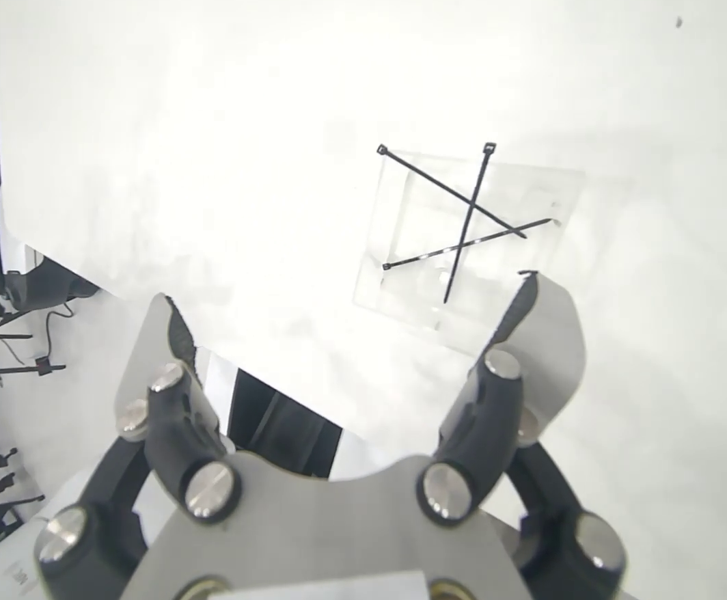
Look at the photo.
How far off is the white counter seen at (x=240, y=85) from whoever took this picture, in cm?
23.8 centimeters
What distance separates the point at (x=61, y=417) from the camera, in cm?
220.0 centimeters
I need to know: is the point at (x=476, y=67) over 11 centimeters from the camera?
Yes
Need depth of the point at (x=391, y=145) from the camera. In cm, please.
20.3 centimeters
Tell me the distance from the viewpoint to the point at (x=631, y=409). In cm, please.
18.3 centimeters
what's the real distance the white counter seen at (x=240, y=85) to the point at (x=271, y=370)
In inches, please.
9.9 inches
